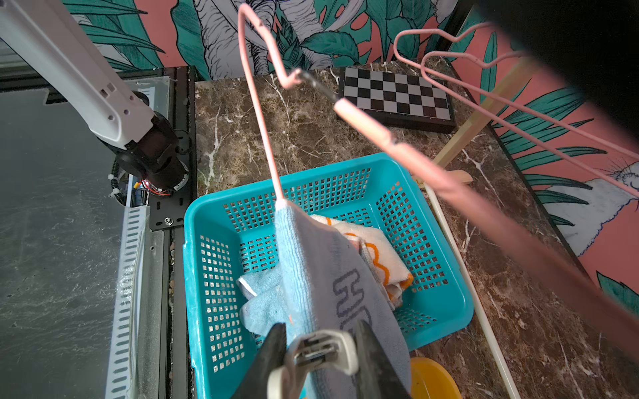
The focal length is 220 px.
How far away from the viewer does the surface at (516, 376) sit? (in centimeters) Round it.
35 cm from the camera.
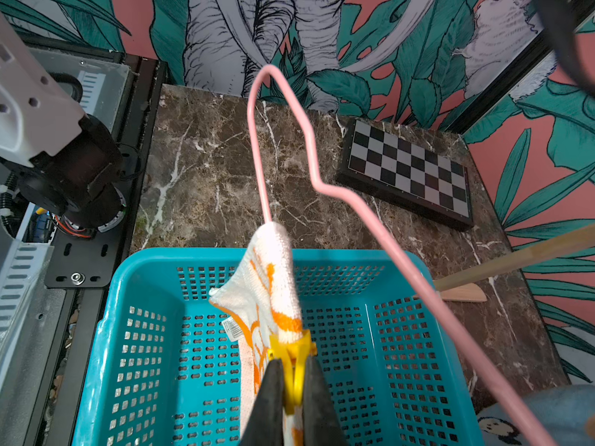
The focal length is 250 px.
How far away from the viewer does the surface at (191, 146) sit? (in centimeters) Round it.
42 cm from the camera.
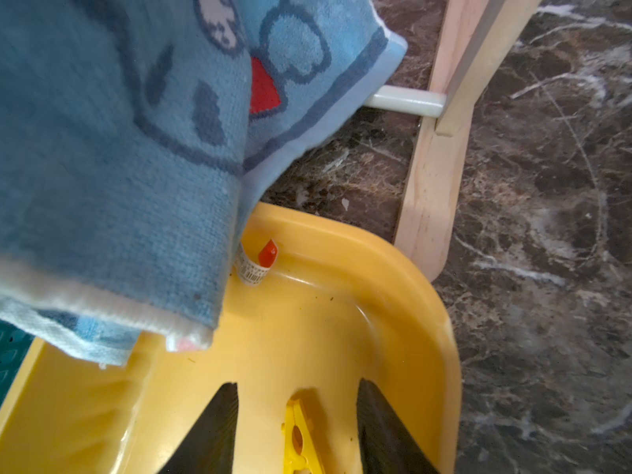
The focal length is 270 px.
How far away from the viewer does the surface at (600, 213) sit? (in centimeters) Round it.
17 cm from the camera.
